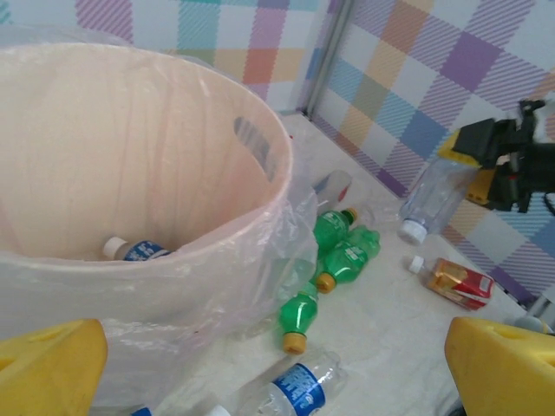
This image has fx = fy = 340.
**Question:** Would the small bottle near [116, 249] have to move leftward in the picture to reach its centre?
**Answer:** No.

**Question:** If this photo were printed and then turned round through a full circle, which side would the small bottle near [116, 249] be on, left or right?
**Answer:** Left.

**Question:** Drag the bin near [132, 143] horizontally toward the nearest side edge of the frame. Which of its sides is at the front, left or right?
**Answer:** Left.

